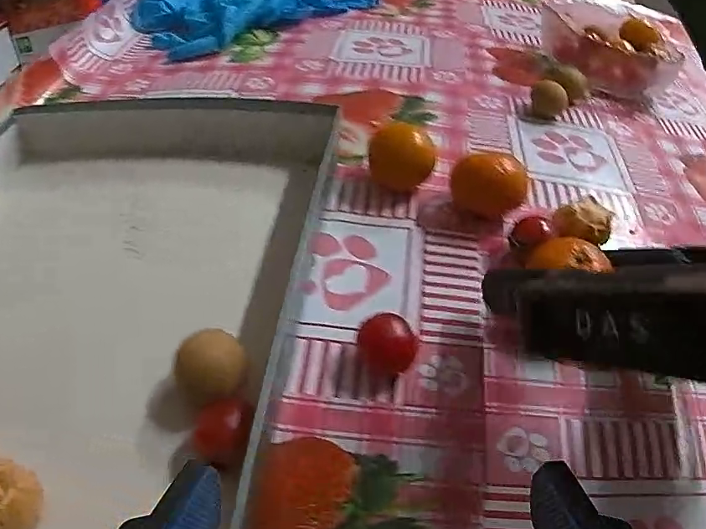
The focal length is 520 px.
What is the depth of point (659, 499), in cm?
16.4
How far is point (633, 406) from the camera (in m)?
0.187
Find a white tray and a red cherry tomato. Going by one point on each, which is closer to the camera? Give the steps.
White tray: at (102, 233), depth: about 22.3 cm
Red cherry tomato: at (386, 339), depth: about 18.1 cm
Depths: 18.1 < 22.3
Answer: red cherry tomato
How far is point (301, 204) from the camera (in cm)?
23.9
